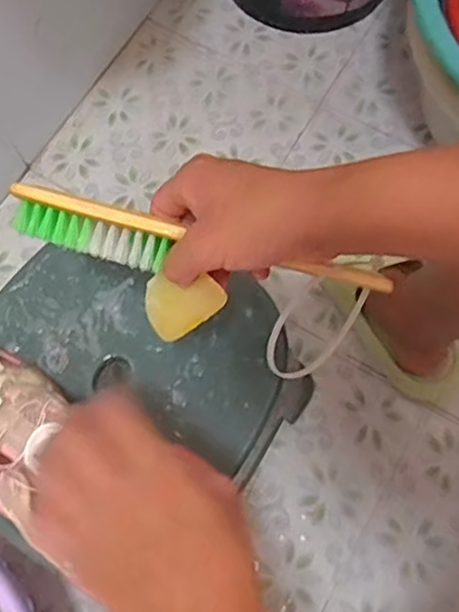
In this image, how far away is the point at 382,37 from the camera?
96.1 cm

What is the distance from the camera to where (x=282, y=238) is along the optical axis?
0.301 meters

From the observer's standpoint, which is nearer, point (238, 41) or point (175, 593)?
point (175, 593)

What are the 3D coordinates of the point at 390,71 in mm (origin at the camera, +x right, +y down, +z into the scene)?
(242, -356, 953)

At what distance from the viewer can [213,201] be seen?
314 millimetres

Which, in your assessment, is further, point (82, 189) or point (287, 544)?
point (82, 189)

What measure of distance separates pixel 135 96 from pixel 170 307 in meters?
0.632

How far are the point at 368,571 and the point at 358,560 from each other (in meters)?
0.015

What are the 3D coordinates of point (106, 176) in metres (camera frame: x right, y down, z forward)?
(-0.175, -0.185, 0.875)

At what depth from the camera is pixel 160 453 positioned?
0.317m

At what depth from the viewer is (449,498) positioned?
757 mm

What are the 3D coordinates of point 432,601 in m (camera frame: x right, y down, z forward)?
(0.215, 0.314, 0.740)

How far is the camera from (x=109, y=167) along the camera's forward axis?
0.878 meters

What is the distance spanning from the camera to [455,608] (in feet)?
2.425

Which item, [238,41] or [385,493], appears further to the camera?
[238,41]

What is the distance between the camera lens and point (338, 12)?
2.994 feet

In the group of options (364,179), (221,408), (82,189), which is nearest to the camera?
(364,179)

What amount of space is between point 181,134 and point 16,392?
21.28 inches

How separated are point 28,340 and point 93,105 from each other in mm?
509

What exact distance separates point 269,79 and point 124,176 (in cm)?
26.7

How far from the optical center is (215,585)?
297 millimetres

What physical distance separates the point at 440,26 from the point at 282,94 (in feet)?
1.017

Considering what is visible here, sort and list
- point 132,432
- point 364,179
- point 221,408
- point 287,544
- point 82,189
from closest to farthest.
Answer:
point 364,179 < point 132,432 < point 221,408 < point 287,544 < point 82,189
